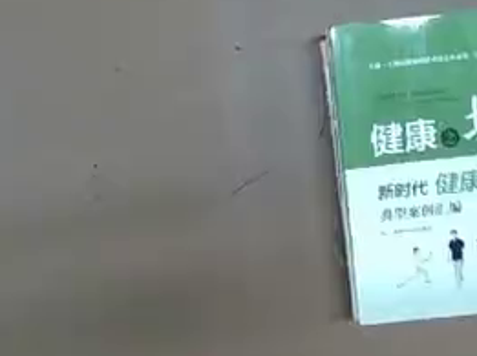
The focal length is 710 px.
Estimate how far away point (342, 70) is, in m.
0.550
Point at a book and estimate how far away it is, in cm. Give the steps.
Pixel: (441, 101)
Edges: (434, 17), (464, 315)
Size in pixels = sqrt((464 - 434)^2 + (315 - 17)^2) = 300 px
Actual size: about 23.8 cm
Depth = focal length * actual size / size in pixels = 710 * 23.8 / 300 = 56.3 cm
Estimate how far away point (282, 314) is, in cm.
60.7
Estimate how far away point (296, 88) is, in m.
0.595
